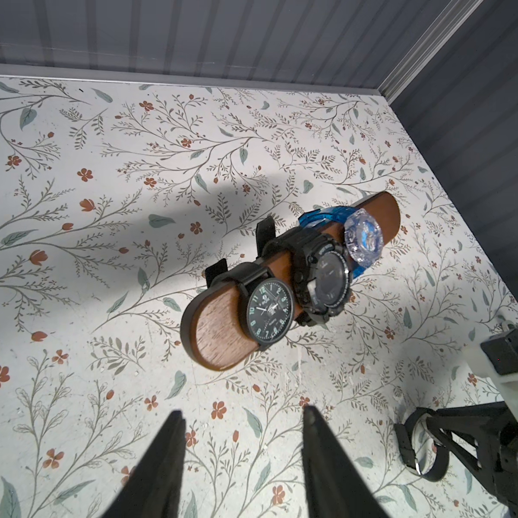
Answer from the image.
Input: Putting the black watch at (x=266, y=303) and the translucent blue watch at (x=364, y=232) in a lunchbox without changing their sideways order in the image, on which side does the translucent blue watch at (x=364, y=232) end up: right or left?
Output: Right
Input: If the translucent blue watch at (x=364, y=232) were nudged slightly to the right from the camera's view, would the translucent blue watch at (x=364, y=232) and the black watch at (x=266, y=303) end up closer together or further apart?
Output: Further apart
